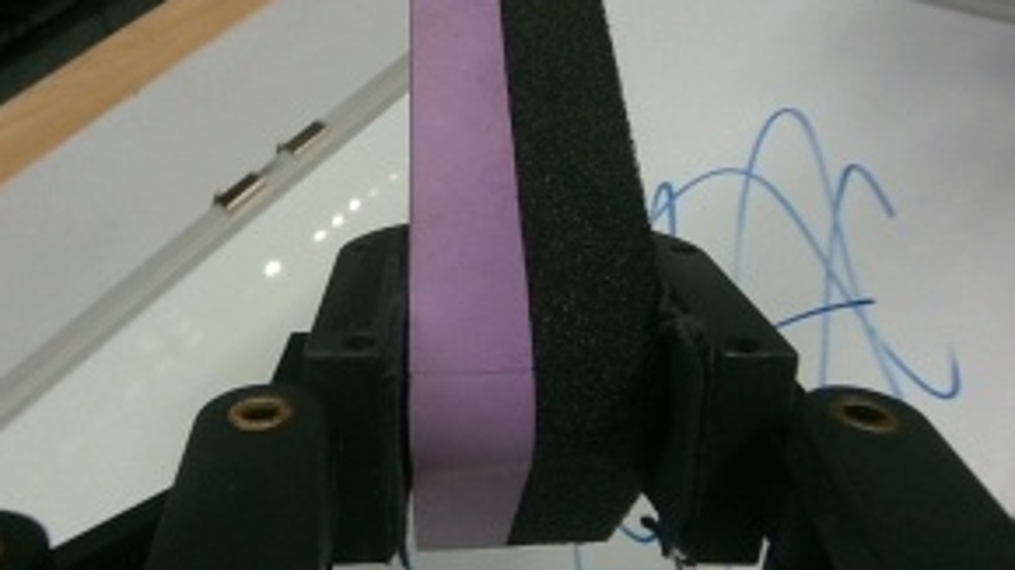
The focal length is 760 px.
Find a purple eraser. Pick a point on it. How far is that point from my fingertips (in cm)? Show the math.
Where the fingertips would meet: pixel (509, 316), depth ≈ 11.4 cm
Purple eraser: pixel (474, 396), depth ≈ 7.4 cm
Ahead = object depth − fingertip depth = 7.4 − 11.4 = -4.0 cm
Right of the fingertips ≈ -0.7 cm
Down from the fingertips ≈ 0.5 cm
Straight-line distance = √(ahead² + right² + down²) = √((-4.0)² + (-0.7)² + 0.5²) = 4.1 cm
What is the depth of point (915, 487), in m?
0.060
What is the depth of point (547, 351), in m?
0.074
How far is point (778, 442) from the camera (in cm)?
7.2
